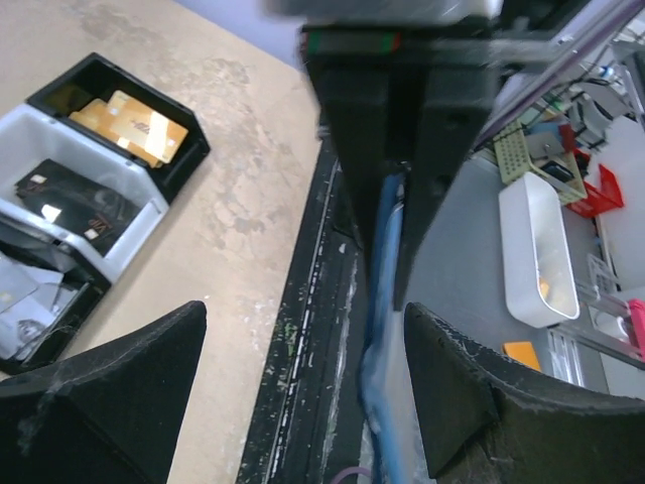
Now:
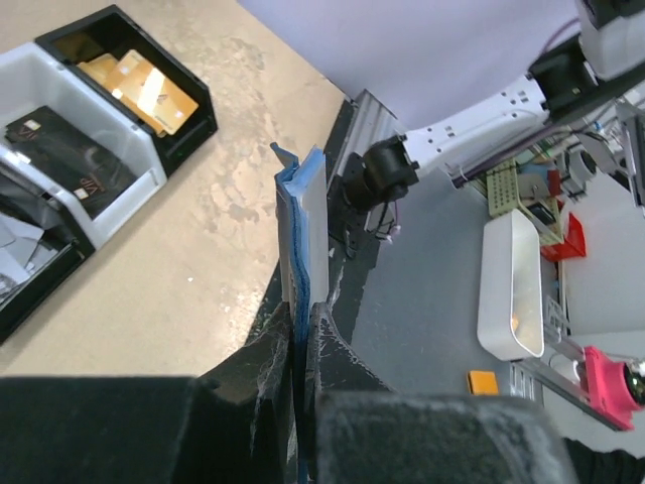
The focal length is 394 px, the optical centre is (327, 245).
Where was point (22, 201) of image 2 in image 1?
[39, 250]
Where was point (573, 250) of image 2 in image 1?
[609, 202]
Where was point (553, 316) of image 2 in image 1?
[599, 273]
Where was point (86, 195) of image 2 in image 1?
[96, 234]
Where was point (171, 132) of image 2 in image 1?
[167, 161]
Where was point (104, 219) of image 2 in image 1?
[115, 254]
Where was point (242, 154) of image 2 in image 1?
[239, 169]
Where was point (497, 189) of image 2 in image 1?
[506, 154]
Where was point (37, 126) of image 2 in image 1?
[43, 179]
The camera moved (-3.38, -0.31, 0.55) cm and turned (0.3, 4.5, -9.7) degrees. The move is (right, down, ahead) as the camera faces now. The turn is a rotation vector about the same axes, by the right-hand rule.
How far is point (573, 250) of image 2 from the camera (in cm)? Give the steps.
Same point in image 1: (609, 202)
Lens distortion: small
Corrected for the turn = (609, 202) rotated by (-0.3, -4.5, 9.7) degrees = (567, 249)
Shift in x = 567 - 573 = -6 px, too small to triangulate
Depth ≈ 296.6 cm
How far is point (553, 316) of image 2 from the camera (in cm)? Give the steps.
Same point in image 1: (599, 273)
Lens distortion: small
Corrected for the turn = (599, 273) rotated by (-0.3, -4.5, 9.7) degrees = (548, 314)
Shift in x = 548 - 553 = -5 px, too small to triangulate
Depth ≈ 274.0 cm
